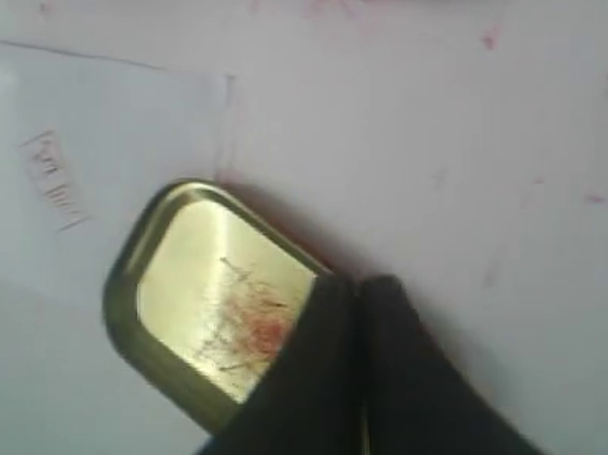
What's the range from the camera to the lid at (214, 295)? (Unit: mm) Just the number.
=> 303
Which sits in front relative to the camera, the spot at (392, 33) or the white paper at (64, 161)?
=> spot at (392, 33)
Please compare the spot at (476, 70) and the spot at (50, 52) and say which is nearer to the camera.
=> spot at (476, 70)
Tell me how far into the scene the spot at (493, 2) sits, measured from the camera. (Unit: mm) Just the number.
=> 233
